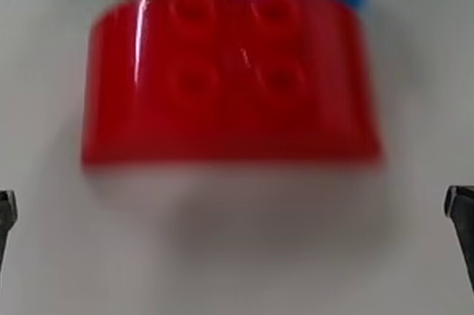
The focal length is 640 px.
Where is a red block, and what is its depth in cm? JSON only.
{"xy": [201, 76], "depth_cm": 12.8}
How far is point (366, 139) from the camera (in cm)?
13.3
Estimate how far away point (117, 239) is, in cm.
13.4
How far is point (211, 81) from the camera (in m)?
0.127
